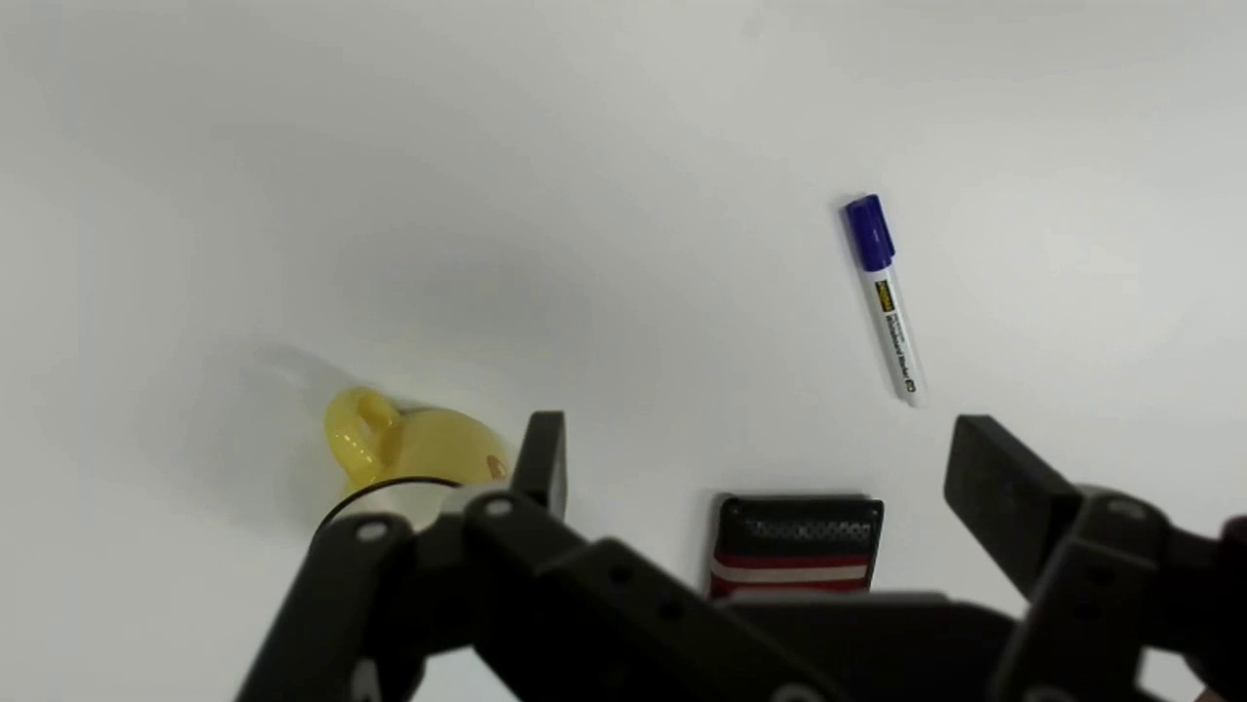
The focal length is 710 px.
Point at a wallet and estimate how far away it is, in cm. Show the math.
Location: (794, 530)
Edges: (710, 546), (878, 546)
Apparent size = 878 - 710 = 168 px
Real size ≈ 10.8 cm
Depth = focal length × real size / apparent size = 710 × 10.8 / 168 = 45.6 cm
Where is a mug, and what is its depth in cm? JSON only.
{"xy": [443, 443], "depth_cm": 35.3}
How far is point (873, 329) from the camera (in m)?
0.418
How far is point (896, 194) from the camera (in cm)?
39.0
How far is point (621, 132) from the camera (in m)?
0.356
